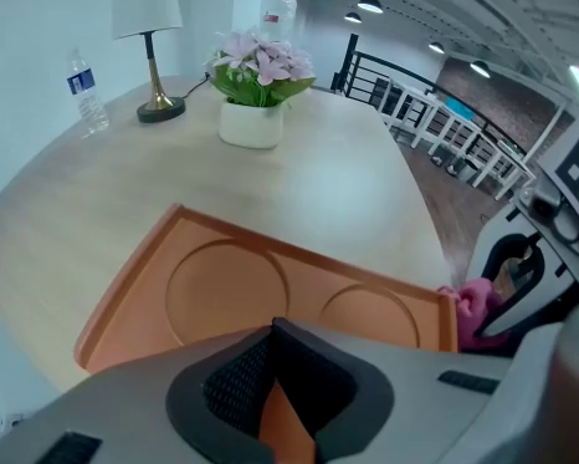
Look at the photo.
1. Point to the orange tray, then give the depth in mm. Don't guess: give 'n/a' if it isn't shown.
(232, 286), 113 millimeters
